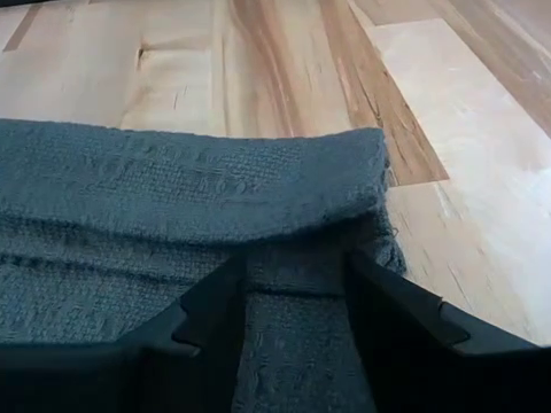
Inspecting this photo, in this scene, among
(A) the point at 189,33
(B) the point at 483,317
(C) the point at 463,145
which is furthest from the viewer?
(A) the point at 189,33

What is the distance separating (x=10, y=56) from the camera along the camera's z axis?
21.4cm

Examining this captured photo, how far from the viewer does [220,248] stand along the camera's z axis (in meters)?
0.13

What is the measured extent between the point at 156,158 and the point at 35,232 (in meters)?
0.05

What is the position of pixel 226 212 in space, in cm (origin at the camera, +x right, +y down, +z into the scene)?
(-1.7, 0.2, 13.0)

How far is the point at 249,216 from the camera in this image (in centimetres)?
12.9

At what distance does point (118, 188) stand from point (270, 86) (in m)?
0.09

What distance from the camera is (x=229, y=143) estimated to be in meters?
0.15

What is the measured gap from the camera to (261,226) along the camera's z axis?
126 mm

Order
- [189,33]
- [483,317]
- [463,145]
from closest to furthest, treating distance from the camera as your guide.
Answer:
[483,317], [463,145], [189,33]

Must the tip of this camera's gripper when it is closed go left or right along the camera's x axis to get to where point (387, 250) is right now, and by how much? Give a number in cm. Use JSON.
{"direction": "right", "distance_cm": 2.8}

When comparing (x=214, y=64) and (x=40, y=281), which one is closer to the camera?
(x=40, y=281)

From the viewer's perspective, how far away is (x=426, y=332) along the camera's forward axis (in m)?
0.06

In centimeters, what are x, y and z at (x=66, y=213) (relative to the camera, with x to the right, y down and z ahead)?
(-7.6, 0.3, 13.3)

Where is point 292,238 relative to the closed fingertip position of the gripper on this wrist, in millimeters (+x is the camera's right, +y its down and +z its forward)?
(-2, -10, 14)

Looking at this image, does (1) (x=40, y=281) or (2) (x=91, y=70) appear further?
(2) (x=91, y=70)

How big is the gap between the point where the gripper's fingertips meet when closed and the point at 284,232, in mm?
18

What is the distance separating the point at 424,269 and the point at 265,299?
0.05 metres

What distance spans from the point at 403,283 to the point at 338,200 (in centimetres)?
4.5

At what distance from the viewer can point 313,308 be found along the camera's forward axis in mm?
112

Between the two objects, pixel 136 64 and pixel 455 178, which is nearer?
pixel 455 178

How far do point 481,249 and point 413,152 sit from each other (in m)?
0.05

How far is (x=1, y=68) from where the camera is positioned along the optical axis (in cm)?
20.7

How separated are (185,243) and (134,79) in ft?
0.36

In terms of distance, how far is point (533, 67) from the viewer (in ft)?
0.56

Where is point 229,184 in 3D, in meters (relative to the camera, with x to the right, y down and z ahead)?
(-0.017, -0.008, 0.137)

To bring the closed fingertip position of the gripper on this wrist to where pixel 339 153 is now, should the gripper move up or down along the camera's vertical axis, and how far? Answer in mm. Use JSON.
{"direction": "up", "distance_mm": 40}
